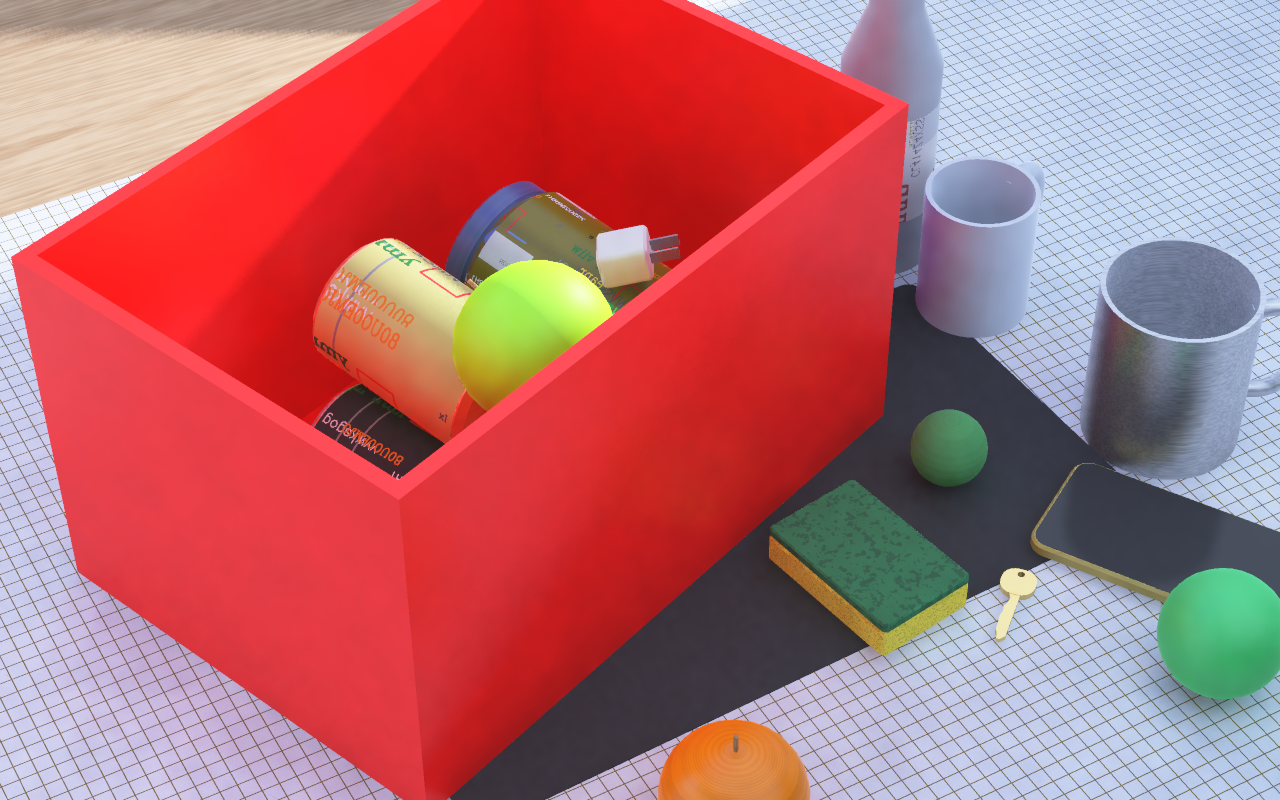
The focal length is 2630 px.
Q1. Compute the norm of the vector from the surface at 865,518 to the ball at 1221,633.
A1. 0.7 feet

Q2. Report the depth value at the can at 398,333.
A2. 4.4 feet

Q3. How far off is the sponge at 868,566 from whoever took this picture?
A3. 4.6 feet

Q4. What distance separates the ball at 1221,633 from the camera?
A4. 4.3 feet

